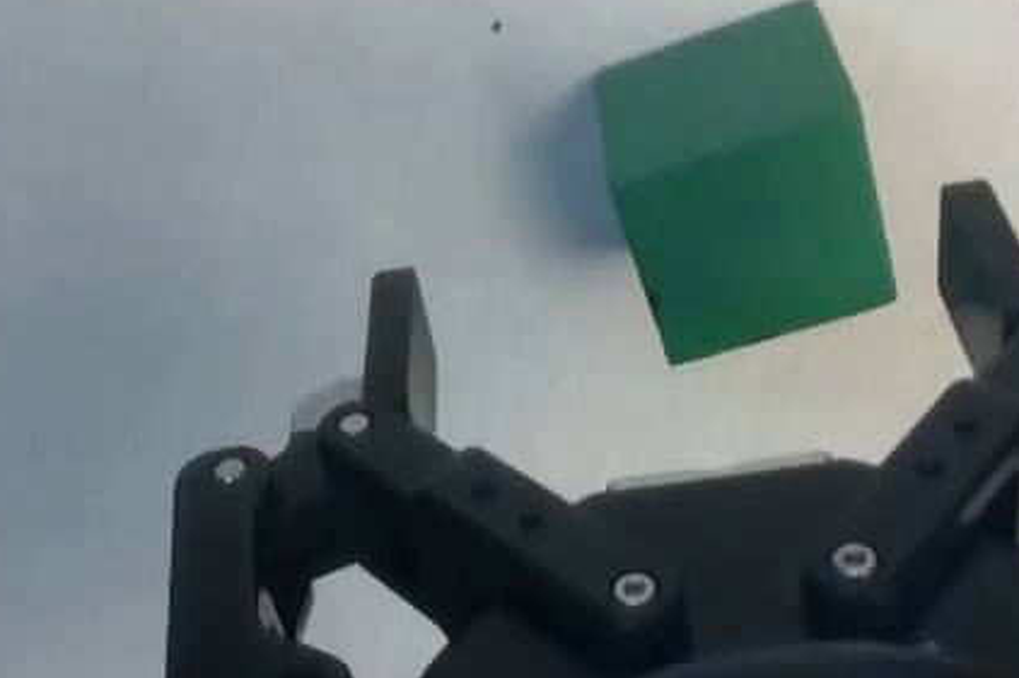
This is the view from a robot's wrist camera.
### Does a 100mm opening suffice to grasp the green block across its width? Return a boolean.
True

